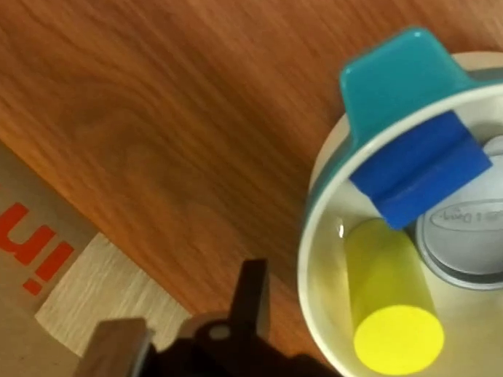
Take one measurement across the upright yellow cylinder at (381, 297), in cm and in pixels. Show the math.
Physical size ≈ 2.8 cm
Endpoints: (349, 301), (430, 293)
Apparent size = √((430 - 349)² + (301 - 293)²) = 81 px
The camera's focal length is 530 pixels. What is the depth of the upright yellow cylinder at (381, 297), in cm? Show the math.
Depth = focal length × physical size / apparent size = 530 × 2.8 / 81 = 18.3 cm
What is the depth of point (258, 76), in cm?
20.1
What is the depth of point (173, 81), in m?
0.202
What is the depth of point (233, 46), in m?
0.196
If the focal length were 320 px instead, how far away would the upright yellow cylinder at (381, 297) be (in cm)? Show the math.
Depth = focal length × physical size / apparent size = 320 × 2.8 / 81 = 11.1 cm
